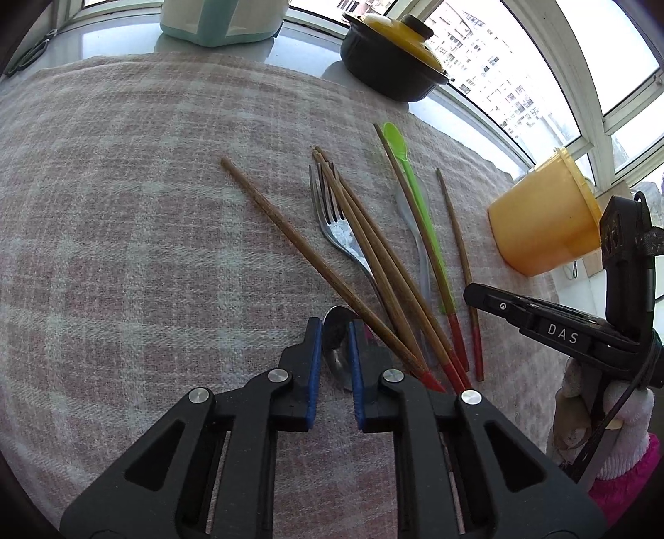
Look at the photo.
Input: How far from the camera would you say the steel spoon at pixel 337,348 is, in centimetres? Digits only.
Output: 12.0
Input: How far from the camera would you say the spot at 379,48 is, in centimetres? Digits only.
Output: 22.5
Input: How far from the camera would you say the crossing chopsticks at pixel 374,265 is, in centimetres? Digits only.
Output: 15.4
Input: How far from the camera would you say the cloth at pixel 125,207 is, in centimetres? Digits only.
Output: 10.0
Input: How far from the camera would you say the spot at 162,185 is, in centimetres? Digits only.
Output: 11.5
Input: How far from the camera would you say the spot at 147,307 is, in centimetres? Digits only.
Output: 9.3
